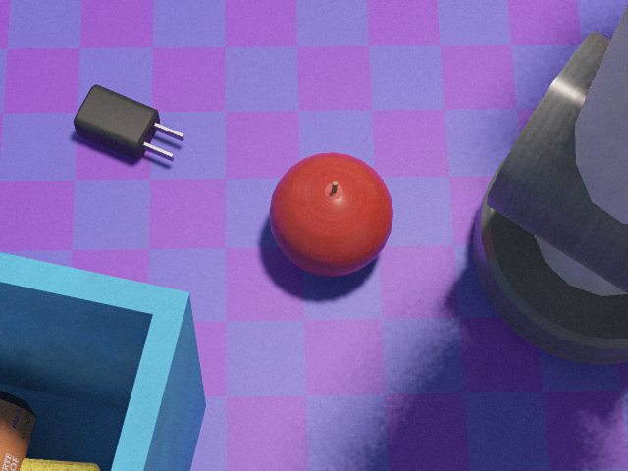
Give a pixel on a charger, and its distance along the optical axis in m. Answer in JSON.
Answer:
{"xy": [121, 124], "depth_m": 0.728}

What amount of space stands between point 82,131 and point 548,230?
0.846ft

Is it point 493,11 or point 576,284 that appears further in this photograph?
point 493,11

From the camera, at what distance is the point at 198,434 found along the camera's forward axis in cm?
68.3

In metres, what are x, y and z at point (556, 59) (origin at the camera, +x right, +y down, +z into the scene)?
(0.136, -0.098, 0.772)

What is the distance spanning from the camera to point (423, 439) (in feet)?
2.26

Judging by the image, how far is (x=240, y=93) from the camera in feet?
2.48

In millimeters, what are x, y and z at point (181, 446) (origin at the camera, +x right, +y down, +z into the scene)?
(-59, 94, 617)

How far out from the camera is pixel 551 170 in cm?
60.5

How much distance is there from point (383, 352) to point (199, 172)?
0.14 m

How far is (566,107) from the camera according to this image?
60.0 centimetres

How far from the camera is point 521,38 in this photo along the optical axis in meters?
0.78

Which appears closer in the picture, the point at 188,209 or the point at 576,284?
the point at 576,284

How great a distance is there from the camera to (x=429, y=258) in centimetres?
72.5

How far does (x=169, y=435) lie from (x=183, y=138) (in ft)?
0.71

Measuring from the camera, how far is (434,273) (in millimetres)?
722

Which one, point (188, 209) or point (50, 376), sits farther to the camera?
point (188, 209)

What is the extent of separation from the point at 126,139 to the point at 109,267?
68mm
